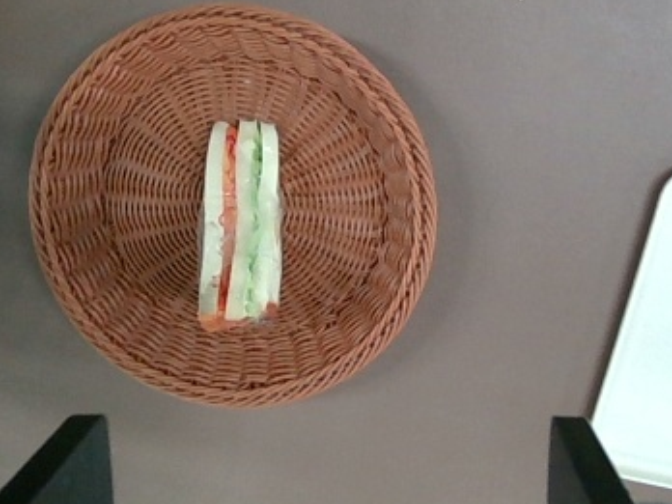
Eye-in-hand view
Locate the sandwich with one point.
x=242, y=223
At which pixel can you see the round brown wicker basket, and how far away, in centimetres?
x=109, y=199, 59 cm
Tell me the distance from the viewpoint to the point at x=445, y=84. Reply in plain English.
The camera is 55 cm from the point at x=445, y=84.
